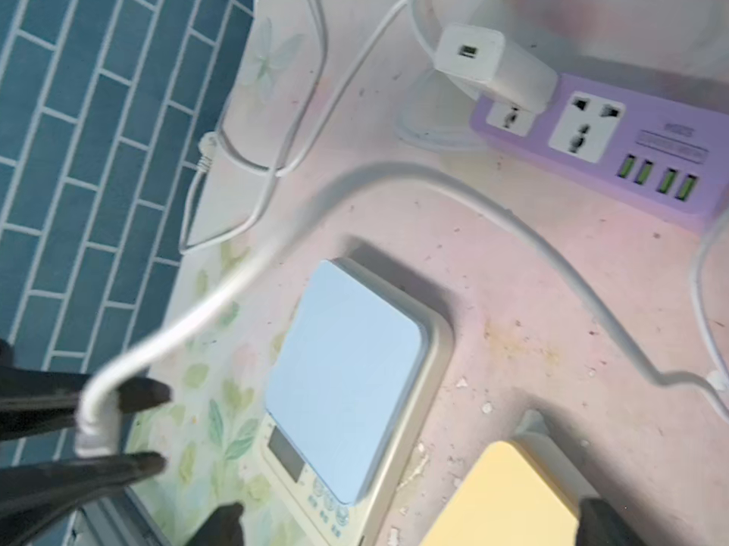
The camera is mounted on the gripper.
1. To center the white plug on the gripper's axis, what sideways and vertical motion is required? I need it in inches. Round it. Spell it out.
Two inches to the right, two inches up
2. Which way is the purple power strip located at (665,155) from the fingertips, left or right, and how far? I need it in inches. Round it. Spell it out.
Five inches to the right
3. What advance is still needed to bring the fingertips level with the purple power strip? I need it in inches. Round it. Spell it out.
Seven inches
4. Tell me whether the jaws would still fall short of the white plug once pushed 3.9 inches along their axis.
Yes
